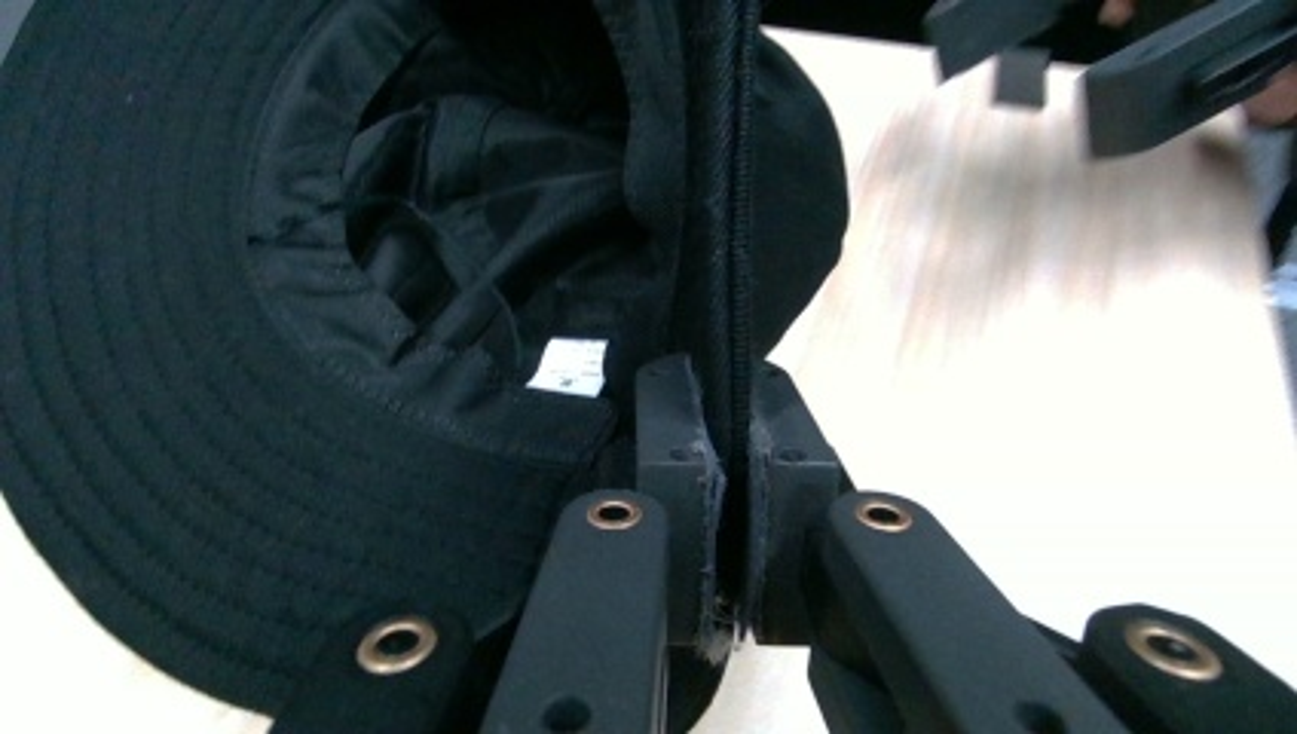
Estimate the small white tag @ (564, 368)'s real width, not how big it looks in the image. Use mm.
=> 20 millimeters
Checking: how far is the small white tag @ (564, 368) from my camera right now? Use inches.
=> 8.2 inches
